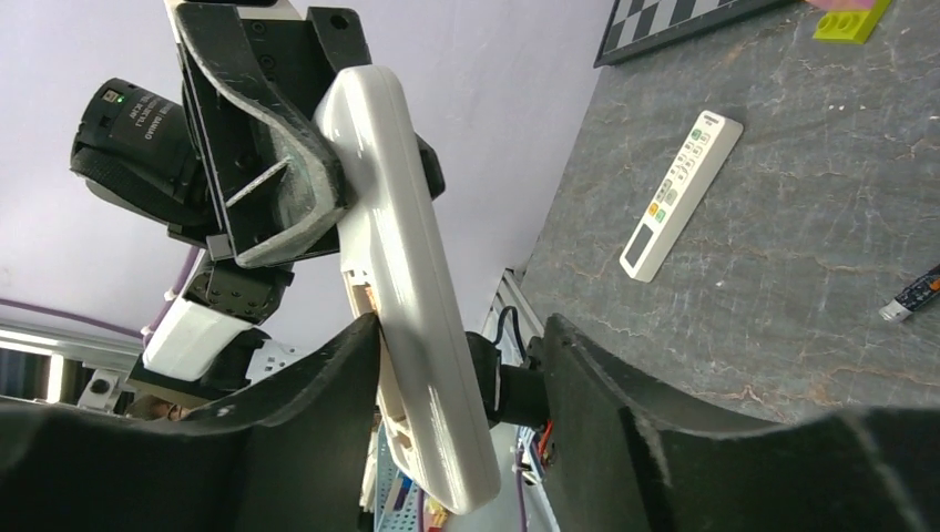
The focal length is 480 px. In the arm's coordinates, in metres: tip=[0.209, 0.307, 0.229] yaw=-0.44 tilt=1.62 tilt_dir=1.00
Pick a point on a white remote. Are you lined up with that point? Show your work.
White remote: pixel (713, 137)
Going straight down, the gripper lands at: (462, 321)
Gap right in the image ≈ 0.011 m
Gap up in the image ≈ 0.240 m
Image right, in the arm's axes = (cos(yaw), sin(yaw)) = (cos(-0.44), sin(-0.44)) = (0.905, -0.426)
Image up, in the arm's axes = (-sin(yaw), cos(yaw)) = (0.426, 0.905)
Move = gap right × image right + gap up × image up = 0.011 × (0.905, -0.426) + 0.240 × (0.426, 0.905) = (0.112, 0.213) m
New position = tip + move = (0.209, 0.307) + (0.112, 0.213) = (0.321, 0.520) m
Distance to move = √(0.112² + 0.213²) = 0.241 m
Lined up (within 0.02 m)? 0.241 ≥ 0.02, so no
